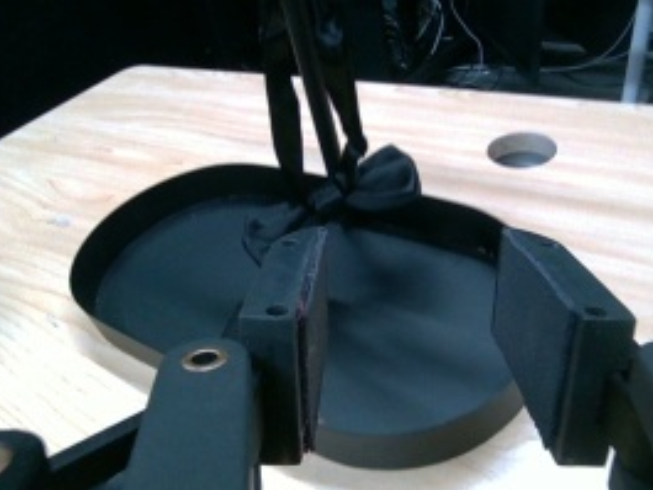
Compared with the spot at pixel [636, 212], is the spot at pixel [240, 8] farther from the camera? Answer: yes
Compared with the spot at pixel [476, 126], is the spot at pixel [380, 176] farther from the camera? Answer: no
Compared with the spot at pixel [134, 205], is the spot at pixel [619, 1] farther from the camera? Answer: yes
